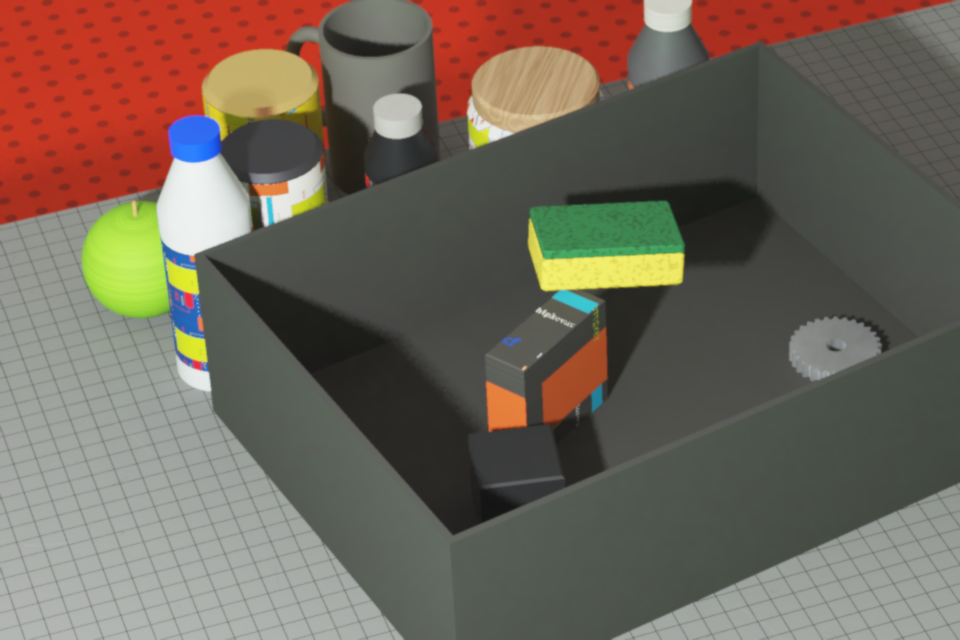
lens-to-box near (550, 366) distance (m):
1.87
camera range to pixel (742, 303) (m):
2.01
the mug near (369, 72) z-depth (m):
2.06
